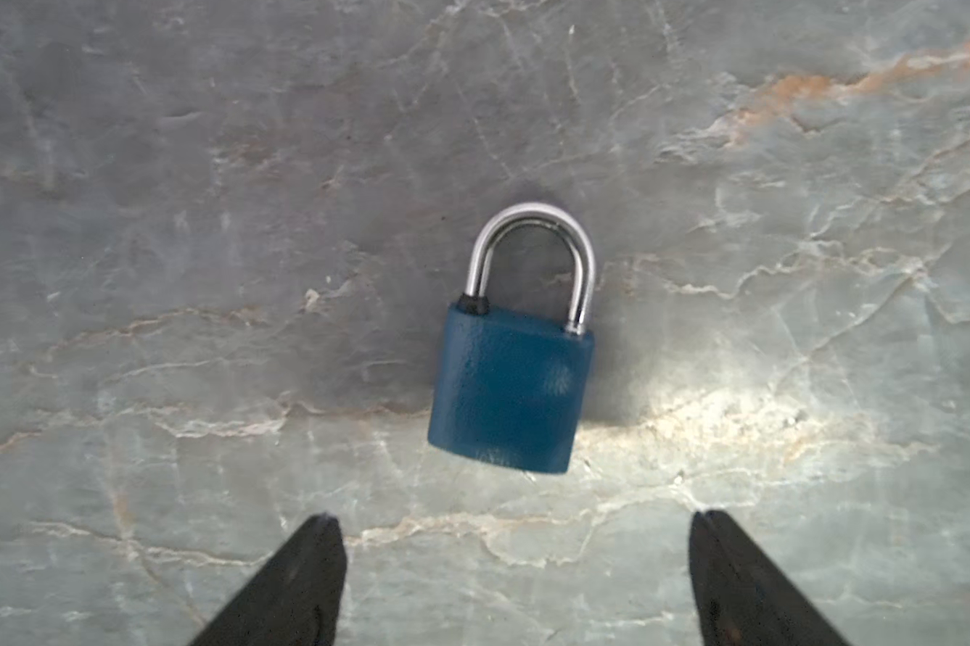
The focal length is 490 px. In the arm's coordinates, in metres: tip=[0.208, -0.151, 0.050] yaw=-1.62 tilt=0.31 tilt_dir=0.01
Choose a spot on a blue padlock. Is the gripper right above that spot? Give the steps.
Blue padlock: at (516, 359)
Where the gripper would land: (505, 464)
Gap right in the picture ≈ 0.003 m
Gap up in the picture ≈ 0.025 m
Picture right, in the arm's axes = (cos(yaw), sin(yaw)) = (cos(-1.62), sin(-1.62)) = (-0.049, -0.999)
Picture up, in the arm's axes = (-sin(yaw), cos(yaw)) = (0.999, -0.049)
Move = gap right × picture right + gap up × picture up = 0.003 × (-0.049, -0.999) + 0.025 × (0.999, -0.049) = (0.025, -0.004) m
Goal = tip + move = (0.208, -0.151) + (0.025, -0.004) = (0.233, -0.155) m
Length of the move = √(0.025² + (-0.004)²) = 0.025 m
Lined up (within 0.02 m)? 0.025 ≥ 0.02, so no
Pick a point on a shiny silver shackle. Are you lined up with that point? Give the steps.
Shiny silver shackle: at (521, 214)
Where the gripper would land: (505, 464)
Gap right in the picture ≈ 0.004 m
Gap up in the picture ≈ 0.057 m
Picture right, in the arm's axes = (cos(yaw), sin(yaw)) = (cos(-1.62), sin(-1.62)) = (-0.049, -0.999)
Picture up, in the arm's axes = (-sin(yaw), cos(yaw)) = (0.999, -0.049)
Move = gap right × picture right + gap up × picture up = 0.004 × (-0.049, -0.999) + 0.057 × (0.999, -0.049) = (0.057, -0.007) m
Goal = tip + move = (0.208, -0.151) + (0.057, -0.007) = (0.265, -0.158) m
Length of the move = √(0.057² + (-0.007)²) = 0.057 m
Lined up (within 0.02 m)? 0.057 ≥ 0.02, so no
